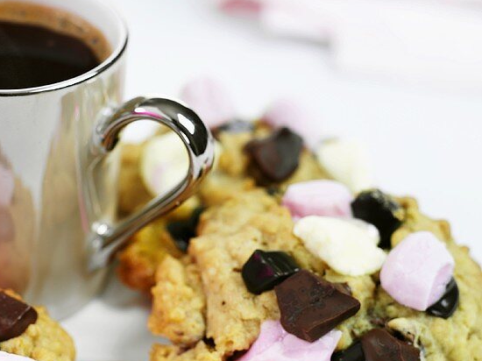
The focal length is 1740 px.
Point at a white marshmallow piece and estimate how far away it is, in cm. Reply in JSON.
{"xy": [343, 244], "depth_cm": 38.9}
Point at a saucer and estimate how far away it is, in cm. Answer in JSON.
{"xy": [88, 328], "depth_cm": 42.1}
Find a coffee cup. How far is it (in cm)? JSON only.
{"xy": [7, 145], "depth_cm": 38.7}
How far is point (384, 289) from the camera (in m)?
0.389
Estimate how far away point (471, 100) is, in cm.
54.9
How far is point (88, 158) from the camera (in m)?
0.403
